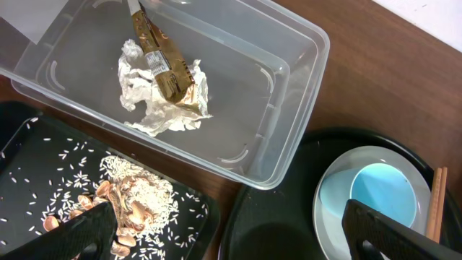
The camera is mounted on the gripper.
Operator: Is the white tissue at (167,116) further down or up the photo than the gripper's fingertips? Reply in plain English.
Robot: In the photo, the white tissue at (167,116) appears further up.
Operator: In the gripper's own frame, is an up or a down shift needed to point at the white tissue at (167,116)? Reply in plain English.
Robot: In the gripper's frame, the vertical direction toward the white tissue at (167,116) is down.
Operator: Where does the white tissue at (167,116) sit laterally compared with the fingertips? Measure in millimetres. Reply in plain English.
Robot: Measured left/right from the fingertips, the white tissue at (167,116) sits 71 millimetres left.
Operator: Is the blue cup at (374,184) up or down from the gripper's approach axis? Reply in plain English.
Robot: To aim directly at the blue cup at (374,184), the end effector must shift, in its own frame, down.
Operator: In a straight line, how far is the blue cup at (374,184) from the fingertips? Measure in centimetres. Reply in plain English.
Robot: The blue cup at (374,184) sits 26.0 centimetres from the gripper's fingertips.
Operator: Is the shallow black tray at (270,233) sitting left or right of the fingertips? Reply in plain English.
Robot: The shallow black tray at (270,233) lies to the gripper's right.
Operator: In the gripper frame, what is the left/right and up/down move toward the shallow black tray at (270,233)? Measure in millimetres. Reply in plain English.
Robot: The sideways and vertical offset from the gripper's axis to the shallow black tray at (270,233) is 51 millimetres right and 185 millimetres down.
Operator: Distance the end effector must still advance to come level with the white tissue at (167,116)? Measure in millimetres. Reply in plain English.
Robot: The gripper's remaining advance to be level with the white tissue at (167,116) is 172 millimetres.
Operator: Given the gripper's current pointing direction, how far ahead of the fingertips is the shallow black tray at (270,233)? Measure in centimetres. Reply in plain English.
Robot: The axial distance from the jaws to the shallow black tray at (270,233) is 14.6 centimetres.
